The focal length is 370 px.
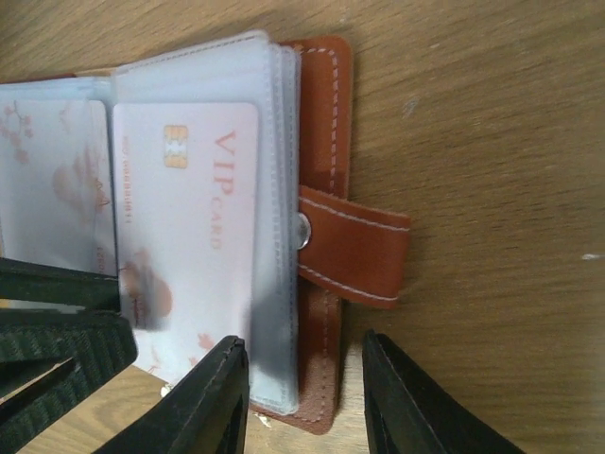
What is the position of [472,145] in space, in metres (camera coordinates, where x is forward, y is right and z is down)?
(0.080, 0.037, -0.018)

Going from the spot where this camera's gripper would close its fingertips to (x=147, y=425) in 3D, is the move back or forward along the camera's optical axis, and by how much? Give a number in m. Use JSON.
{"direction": "back", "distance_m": 0.041}

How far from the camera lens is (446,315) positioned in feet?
0.29

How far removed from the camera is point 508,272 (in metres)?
0.08

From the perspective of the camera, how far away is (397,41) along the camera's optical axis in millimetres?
84

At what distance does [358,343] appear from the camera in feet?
0.32

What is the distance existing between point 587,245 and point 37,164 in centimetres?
16.8

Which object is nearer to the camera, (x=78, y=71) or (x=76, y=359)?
(x=76, y=359)

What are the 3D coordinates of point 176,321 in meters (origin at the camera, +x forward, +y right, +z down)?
(0.111, -0.038, 0.028)

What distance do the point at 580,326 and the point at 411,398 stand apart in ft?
0.14

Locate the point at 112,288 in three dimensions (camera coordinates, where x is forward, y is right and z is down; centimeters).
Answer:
(12.4, -6.5, 2.0)

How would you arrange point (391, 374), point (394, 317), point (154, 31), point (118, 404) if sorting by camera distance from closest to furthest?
point (391, 374)
point (394, 317)
point (154, 31)
point (118, 404)

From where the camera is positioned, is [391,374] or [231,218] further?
[231,218]

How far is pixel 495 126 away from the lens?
0.08 metres

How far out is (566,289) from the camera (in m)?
0.08

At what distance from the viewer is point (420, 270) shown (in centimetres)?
8.9

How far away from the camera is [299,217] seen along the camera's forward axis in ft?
0.29

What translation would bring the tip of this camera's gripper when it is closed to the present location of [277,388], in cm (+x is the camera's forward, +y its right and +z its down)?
(0.4, -0.8, 1.0)

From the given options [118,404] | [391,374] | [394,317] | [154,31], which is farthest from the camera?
[118,404]

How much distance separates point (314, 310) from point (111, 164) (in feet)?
0.26

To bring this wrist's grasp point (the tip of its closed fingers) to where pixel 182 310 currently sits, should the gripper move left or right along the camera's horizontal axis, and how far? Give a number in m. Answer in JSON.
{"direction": "left", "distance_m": 0.036}

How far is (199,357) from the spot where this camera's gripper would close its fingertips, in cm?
3.4

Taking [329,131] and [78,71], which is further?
[78,71]

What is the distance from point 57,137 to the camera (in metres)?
0.13

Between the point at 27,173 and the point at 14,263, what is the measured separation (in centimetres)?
4.1

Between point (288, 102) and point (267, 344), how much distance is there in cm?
6.2
